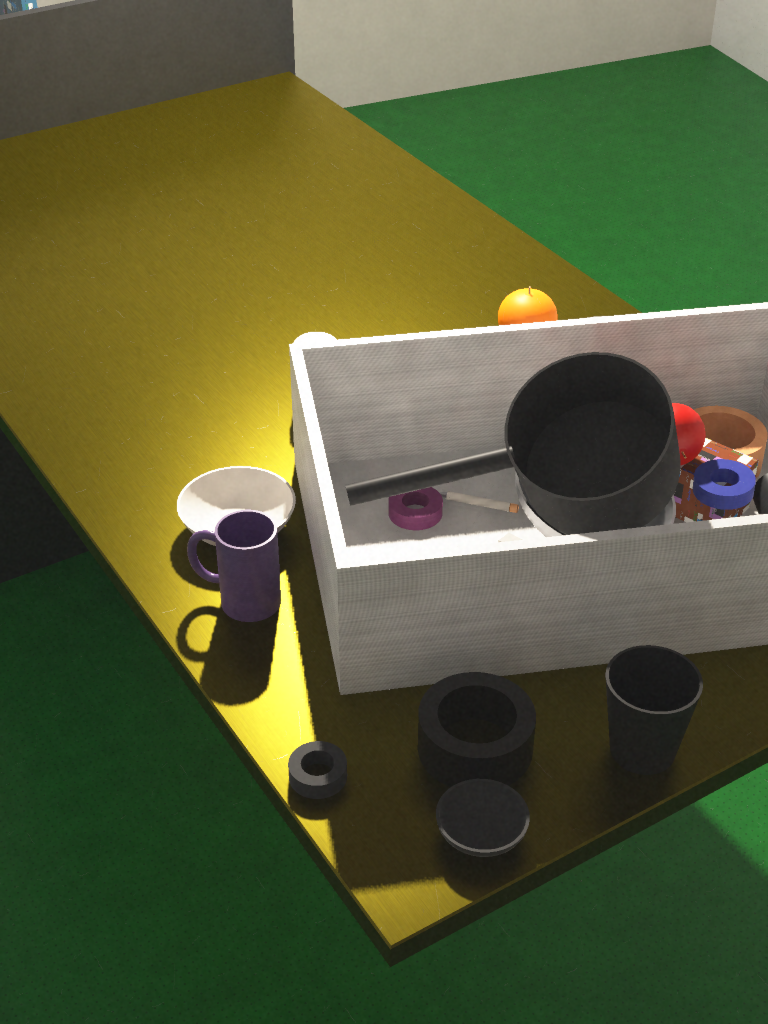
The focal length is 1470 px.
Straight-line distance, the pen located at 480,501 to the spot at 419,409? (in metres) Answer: Roughly 0.14 meters.
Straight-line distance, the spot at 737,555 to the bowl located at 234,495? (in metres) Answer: Roughly 0.59 meters.
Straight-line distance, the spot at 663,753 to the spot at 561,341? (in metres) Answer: Roughly 0.56 meters.
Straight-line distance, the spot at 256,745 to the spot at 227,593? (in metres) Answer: Roughly 0.19 meters.
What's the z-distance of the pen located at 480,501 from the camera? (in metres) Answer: Roughly 1.72 meters.
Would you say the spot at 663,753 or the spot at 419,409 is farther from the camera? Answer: The spot at 419,409.
